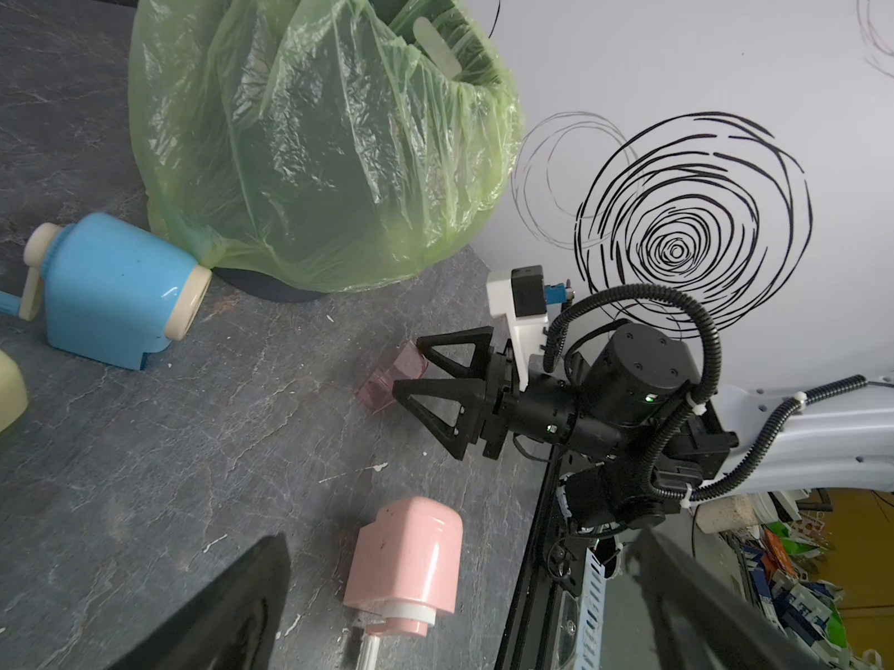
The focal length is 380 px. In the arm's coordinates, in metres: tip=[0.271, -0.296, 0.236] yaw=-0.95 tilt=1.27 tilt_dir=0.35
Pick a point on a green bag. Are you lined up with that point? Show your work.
Green bag: at (324, 161)
Going straight down, the gripper lands at: (224, 624)
Gap right in the image: about -0.061 m (as if seen from straight overhead; perspective puts the point's pixel right of the landing spot)
Gap up in the image: about 0.169 m
Image right, in the arm's axes = (cos(yaw), sin(yaw)) = (cos(-0.95), sin(-0.95)) = (0.582, -0.813)
Image up, in the arm's axes = (-sin(yaw), cos(yaw)) = (0.813, 0.582)
Move = gap right * image right + gap up * image up = -0.061 * (0.582, -0.813) + 0.169 * (0.813, 0.582) = (0.102, 0.148) m
Target = tip + move = (0.271, -0.296) + (0.102, 0.148) = (0.373, -0.148) m
Length of the move = sqrt(0.102^2 + 0.148^2) = 0.180 m
Lined up (within 0.02 m)? 0.180 >= 0.02, so no
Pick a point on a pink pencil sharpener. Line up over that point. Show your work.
Pink pencil sharpener: at (405, 564)
Going straight down, the gripper lands at: (224, 624)
Gap right in the image: about 0.081 m
Gap up in the image: about 0.029 m
Image right, in the arm's axes = (cos(yaw), sin(yaw)) = (cos(-0.95), sin(-0.95)) = (0.582, -0.813)
Image up, in the arm's axes = (-sin(yaw), cos(yaw)) = (0.813, 0.582)
Move = gap right * image right + gap up * image up = 0.081 * (0.582, -0.813) + 0.029 * (0.813, 0.582) = (0.071, -0.049) m
Target = tip + move = (0.271, -0.296) + (0.071, -0.049) = (0.342, -0.345) m
Length of the move = sqrt(0.071^2 + (-0.049)^2) = 0.086 m
Already lined up (within 0.02 m)? 0.086 >= 0.02, so no
